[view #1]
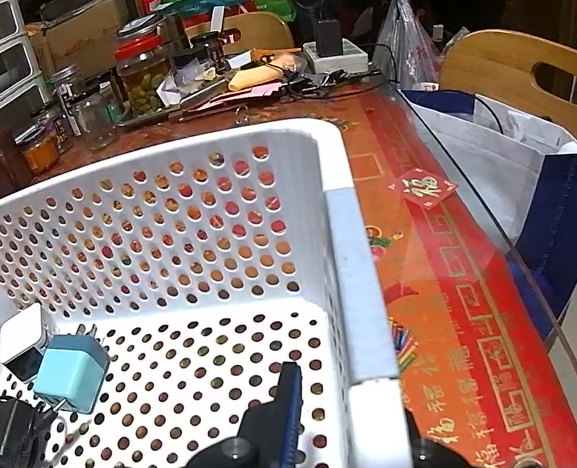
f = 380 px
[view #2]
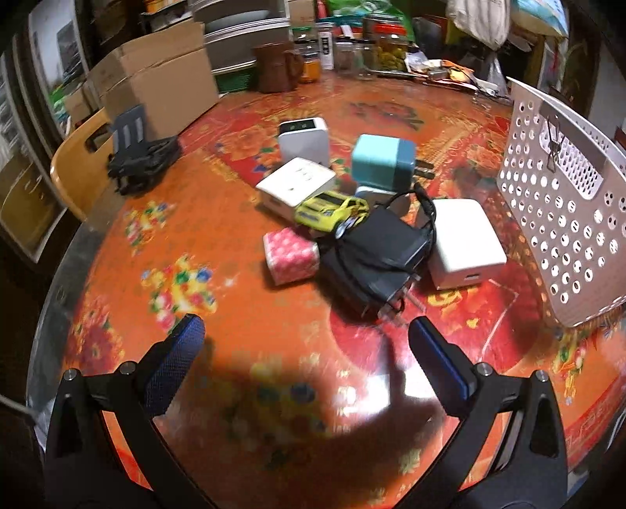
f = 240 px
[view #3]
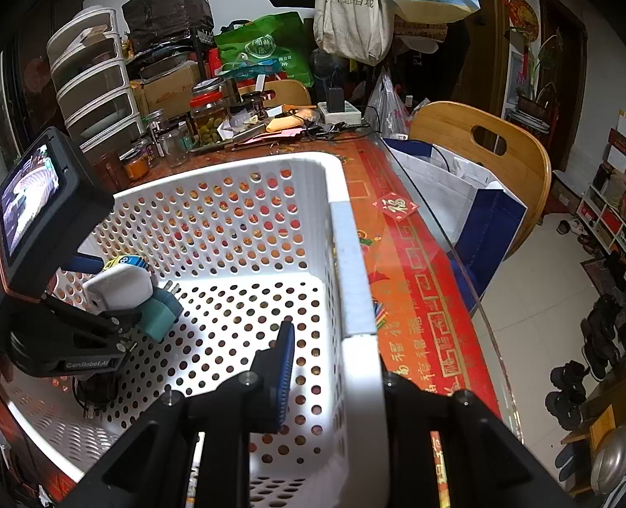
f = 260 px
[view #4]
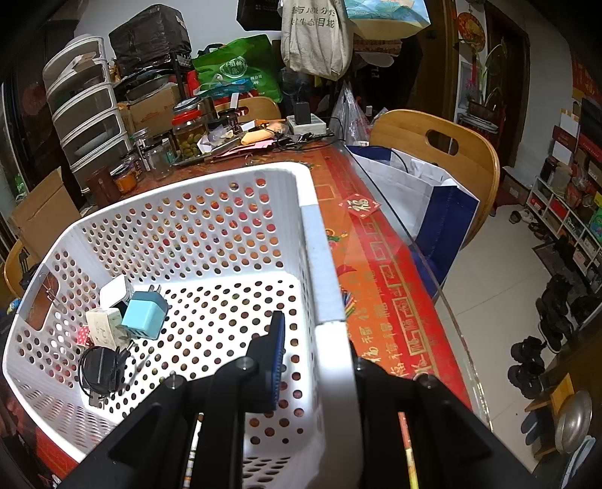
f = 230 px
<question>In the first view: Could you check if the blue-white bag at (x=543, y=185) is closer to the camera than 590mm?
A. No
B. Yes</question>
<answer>B</answer>
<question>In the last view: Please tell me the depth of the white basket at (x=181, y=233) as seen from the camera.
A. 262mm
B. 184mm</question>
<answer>B</answer>
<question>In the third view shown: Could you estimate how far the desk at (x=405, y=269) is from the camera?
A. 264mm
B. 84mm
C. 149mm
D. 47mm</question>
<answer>A</answer>
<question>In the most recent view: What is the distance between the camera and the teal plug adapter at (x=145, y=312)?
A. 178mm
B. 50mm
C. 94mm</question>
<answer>A</answer>
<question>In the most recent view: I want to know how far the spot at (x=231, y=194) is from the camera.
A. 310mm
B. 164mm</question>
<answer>B</answer>
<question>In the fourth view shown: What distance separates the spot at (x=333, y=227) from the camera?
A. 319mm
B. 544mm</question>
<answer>A</answer>
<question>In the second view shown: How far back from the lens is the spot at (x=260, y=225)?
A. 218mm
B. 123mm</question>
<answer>A</answer>
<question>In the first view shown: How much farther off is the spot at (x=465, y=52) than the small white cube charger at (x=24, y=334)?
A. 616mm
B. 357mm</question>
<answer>B</answer>
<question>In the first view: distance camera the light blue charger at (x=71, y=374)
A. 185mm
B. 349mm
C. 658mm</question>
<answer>A</answer>
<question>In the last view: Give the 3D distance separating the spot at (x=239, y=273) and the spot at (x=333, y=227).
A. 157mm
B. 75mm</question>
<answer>A</answer>
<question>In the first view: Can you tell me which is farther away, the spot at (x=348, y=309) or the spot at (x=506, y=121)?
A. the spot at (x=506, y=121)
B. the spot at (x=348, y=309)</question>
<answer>A</answer>
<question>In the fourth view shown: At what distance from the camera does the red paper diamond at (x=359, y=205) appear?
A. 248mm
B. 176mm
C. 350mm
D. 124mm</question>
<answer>C</answer>
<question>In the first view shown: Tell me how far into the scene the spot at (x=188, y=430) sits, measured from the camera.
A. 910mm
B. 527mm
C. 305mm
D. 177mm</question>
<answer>D</answer>
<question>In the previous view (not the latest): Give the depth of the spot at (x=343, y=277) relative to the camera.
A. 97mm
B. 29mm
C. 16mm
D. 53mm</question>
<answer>A</answer>
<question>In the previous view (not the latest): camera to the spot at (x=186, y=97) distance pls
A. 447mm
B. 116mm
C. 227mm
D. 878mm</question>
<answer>D</answer>
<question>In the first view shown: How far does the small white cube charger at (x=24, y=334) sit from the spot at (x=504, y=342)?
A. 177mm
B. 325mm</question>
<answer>B</answer>
